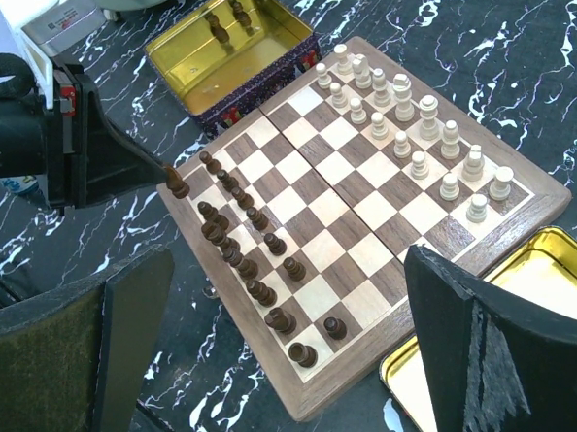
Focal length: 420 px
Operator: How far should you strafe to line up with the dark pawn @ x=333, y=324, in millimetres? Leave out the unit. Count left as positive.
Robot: -28
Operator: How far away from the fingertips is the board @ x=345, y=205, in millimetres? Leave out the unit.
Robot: 243
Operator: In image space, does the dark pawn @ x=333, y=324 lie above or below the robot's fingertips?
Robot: Below.
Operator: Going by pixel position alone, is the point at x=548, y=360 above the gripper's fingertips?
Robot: No.
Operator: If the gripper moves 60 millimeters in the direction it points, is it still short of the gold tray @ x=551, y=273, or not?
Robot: Yes.
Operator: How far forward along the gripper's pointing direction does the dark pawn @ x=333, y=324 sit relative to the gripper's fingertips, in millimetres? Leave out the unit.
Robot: 53
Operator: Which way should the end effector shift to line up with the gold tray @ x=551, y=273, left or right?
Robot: right
